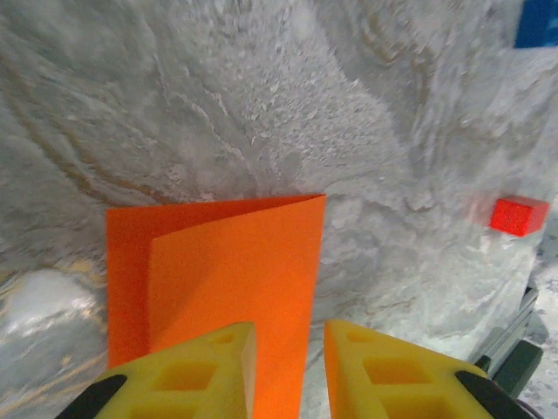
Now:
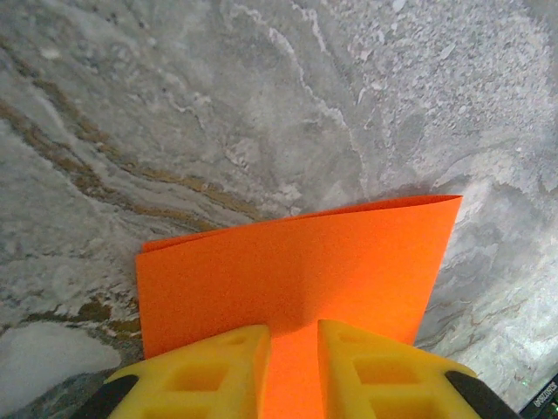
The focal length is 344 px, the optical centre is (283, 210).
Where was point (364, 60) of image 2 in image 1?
[254, 120]
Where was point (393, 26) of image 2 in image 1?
[272, 101]
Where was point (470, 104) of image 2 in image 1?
[335, 146]
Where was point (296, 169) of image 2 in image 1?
[211, 184]
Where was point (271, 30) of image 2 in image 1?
[193, 104]
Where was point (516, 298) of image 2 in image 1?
[405, 296]
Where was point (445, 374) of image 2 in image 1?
on the gripper
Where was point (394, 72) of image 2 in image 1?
[275, 126]
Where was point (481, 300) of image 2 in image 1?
[372, 293]
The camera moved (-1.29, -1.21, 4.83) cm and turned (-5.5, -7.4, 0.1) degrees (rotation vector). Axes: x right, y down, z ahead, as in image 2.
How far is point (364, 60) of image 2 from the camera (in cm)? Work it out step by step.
Same point in image 1: (254, 120)
Lens distortion: small
Without the rotation = (254, 120) rotated by (5.5, 7.4, -0.1) degrees = (298, 84)
Disparity in x = 298 - 364 = -66 px
Pixels from centre = 298 - 283 = 15 px
Depth = (focal length · move right - pixels from centre · move ahead) / disparity = (344 · (-1.29) - 15 · 4.83) / (-66) = (-443.76 - 72.45) / (-66) = -516.21 / (-66) = 7.8 cm
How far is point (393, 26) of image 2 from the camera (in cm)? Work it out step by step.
Same point in image 1: (272, 101)
Lens distortion: small
Without the rotation = (272, 101) rotated by (5.5, 7.4, -0.1) degrees = (317, 63)
Disparity in x = 317 - 393 = -76 px
Pixels from centre = 317 - 283 = 34 px
Depth = (focal length · move right - pixels from centre · move ahead) / disparity = (344 · (-1.29) - 34 · 4.83) / (-76) = (-443.76 - 164.22) / (-76) = -607.98 / (-76) = 8.0 cm
